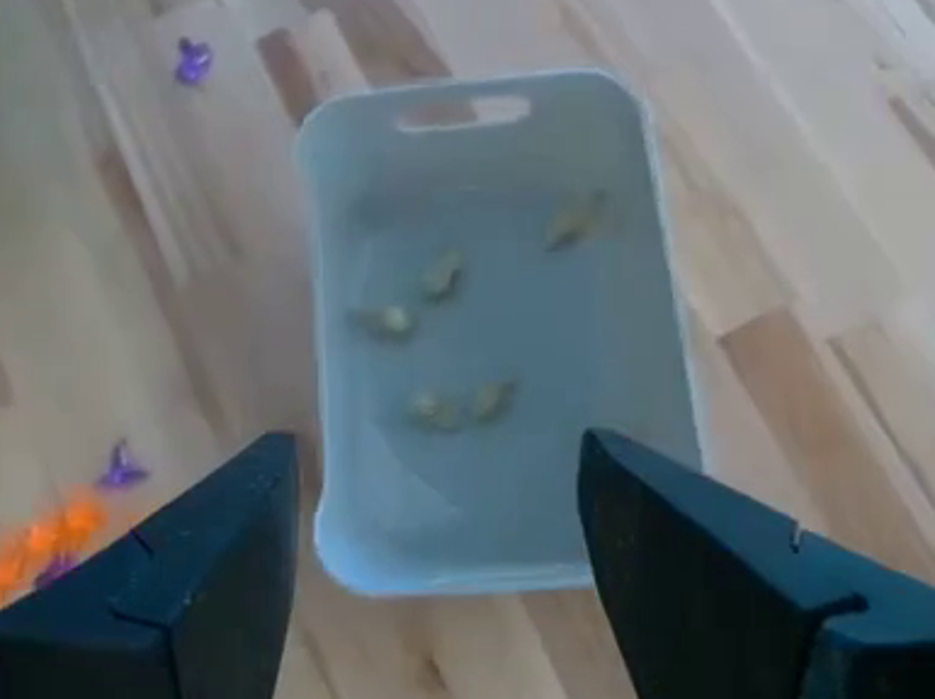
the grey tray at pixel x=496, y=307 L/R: right
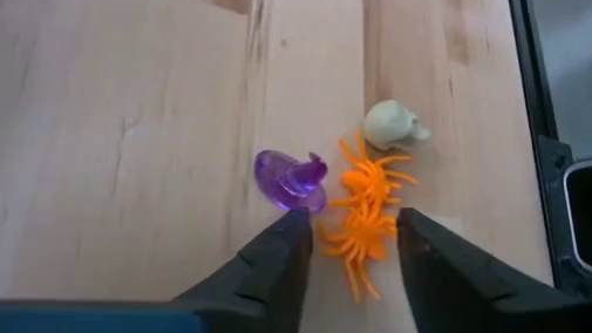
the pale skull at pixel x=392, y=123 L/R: right
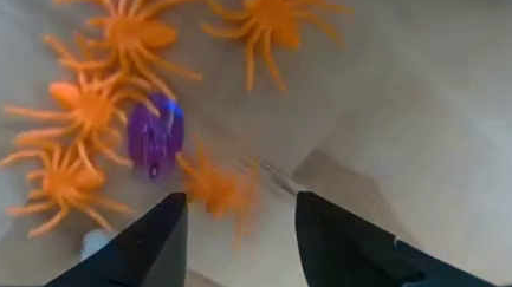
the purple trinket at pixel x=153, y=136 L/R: left
